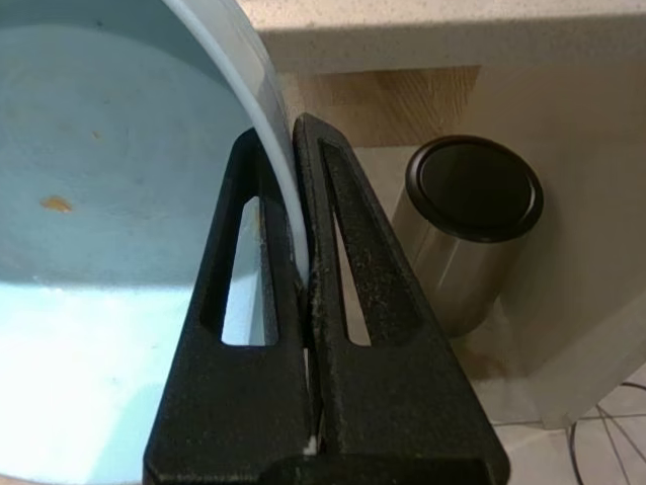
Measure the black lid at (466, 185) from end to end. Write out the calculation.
Physical size ≈ 20.2 cm
Endpoints: (408, 164), (540, 212)
Size in the image = √((540 − 408)² + (212 − 164)²) = 140 px
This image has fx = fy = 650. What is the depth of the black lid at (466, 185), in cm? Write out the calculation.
Distance from the camera = focal length × physical size ÷ size in the image = 650 × 20.2 ÷ 140 = 93.8 cm
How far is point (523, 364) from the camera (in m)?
1.110
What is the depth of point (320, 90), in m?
1.557
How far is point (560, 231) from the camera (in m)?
0.971
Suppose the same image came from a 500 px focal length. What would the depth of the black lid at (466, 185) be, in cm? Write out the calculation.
Distance from the camera = focal length × physical size ÷ size in the image = 500 × 20.2 ÷ 140 = 72.1 cm
